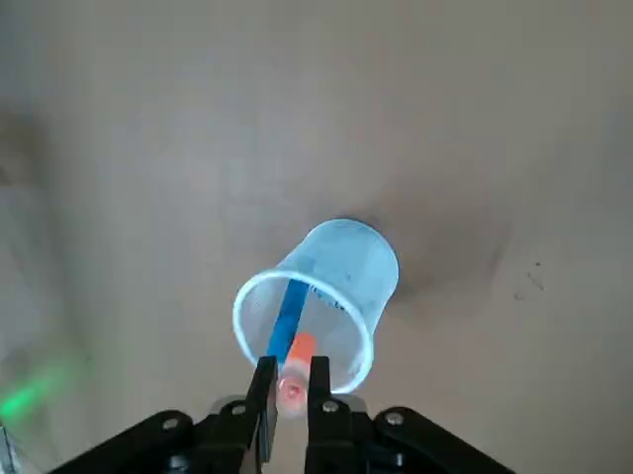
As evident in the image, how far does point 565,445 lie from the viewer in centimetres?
29.8

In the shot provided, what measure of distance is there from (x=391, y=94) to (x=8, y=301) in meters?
0.615

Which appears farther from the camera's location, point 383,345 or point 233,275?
point 233,275

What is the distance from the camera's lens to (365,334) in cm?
20.9

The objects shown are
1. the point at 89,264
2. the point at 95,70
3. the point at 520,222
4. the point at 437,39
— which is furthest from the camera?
the point at 89,264

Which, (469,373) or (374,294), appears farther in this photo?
(469,373)

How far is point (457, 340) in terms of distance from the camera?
29.8cm

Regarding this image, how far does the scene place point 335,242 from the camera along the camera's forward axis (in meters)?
0.261

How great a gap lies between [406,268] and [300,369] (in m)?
0.156

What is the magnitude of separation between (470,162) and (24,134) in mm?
442

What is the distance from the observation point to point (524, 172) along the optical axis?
0.776ft

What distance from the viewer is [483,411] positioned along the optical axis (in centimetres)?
31.4

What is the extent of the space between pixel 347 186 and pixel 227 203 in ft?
0.366

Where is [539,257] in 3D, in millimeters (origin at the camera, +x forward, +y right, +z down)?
(252, 147, 12)

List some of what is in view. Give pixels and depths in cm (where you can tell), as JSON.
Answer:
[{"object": "blue pen", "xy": [288, 312], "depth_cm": 21.7}, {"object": "cup", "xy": [321, 290]}]

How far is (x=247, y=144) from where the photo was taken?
30.3 cm

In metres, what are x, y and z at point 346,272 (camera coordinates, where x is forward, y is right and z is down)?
(0.232, 0.017, 0.020)

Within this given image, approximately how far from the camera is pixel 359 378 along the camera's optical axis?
0.222 meters
